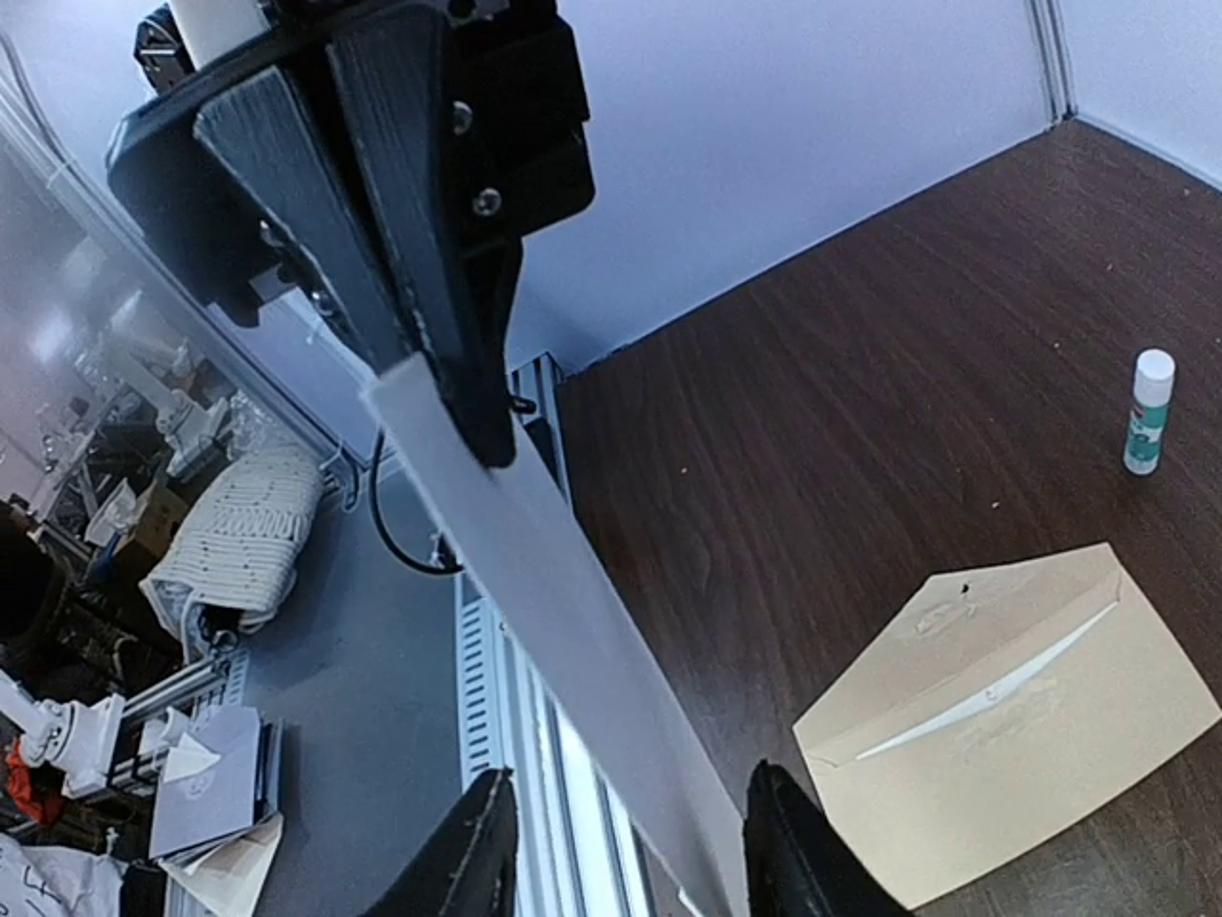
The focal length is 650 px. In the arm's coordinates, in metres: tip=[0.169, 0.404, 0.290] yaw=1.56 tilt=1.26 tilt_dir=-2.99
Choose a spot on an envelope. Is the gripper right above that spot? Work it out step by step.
Envelope: pixel (1028, 686)
Spot straight below the gripper: (872, 900)
Offset right in the image: about 0.108 m
Offset up in the image: about 0.091 m
Image right, in the arm's axes = (cos(yaw), sin(yaw)) = (cos(1.56), sin(1.56)) = (0.011, 1.000)
Image up, in the arm's axes = (-sin(yaw), cos(yaw)) = (-1.000, 0.011)
Move = offset right * image right + offset up * image up = 0.108 * (0.011, 1.000) + 0.091 * (-1.000, 0.011) = (-0.090, 0.109) m
Target = tip + move = (0.169, 0.404) + (-0.090, 0.109) = (0.079, 0.513) m
Distance to move = sqrt((-0.090)^2 + 0.109^2) = 0.141 m
Lined up (within 0.02 m)? 0.141 >= 0.02, so no
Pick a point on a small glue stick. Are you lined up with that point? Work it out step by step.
Small glue stick: pixel (1156, 367)
Spot straight below the gripper: (872, 900)
Offset right in the image: about 0.237 m
Offset up in the image: about 0.197 m
Image right, in the arm's axes = (cos(yaw), sin(yaw)) = (cos(1.56), sin(1.56)) = (0.011, 1.000)
Image up, in the arm's axes = (-sin(yaw), cos(yaw)) = (-1.000, 0.011)
Move = offset right * image right + offset up * image up = 0.237 * (0.011, 1.000) + 0.197 * (-1.000, 0.011) = (-0.194, 0.239) m
Target = tip + move = (0.169, 0.404) + (-0.194, 0.239) = (-0.025, 0.643) m
Distance to move = sqrt((-0.194)^2 + 0.239^2) = 0.308 m
Lined up (within 0.02 m)? 0.308 >= 0.02, so no
